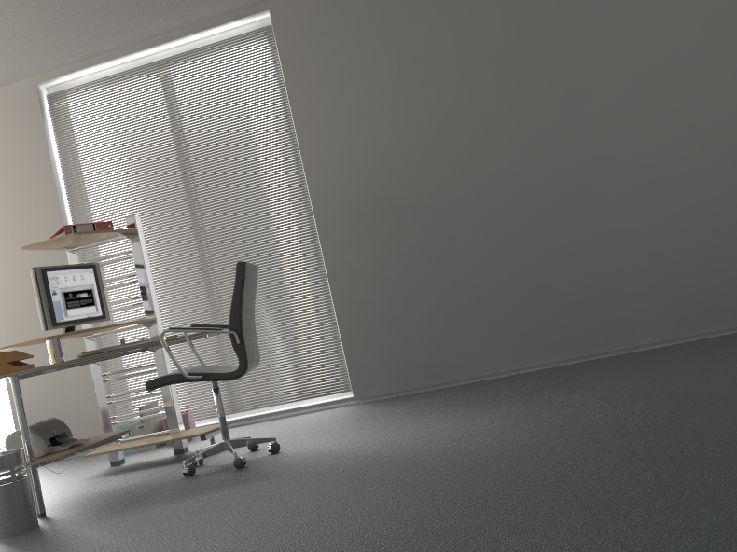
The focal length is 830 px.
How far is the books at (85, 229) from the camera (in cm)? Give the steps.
Edge pixels: (50, 236), (114, 227)
Physical size ≈ 40.3 cm
Apparent size = √((114 - 50)² + (236 - 227)²) = 65 px
Depth = focal length × physical size / apparent size = 830 × 40.3 / 65 = 514.6 cm
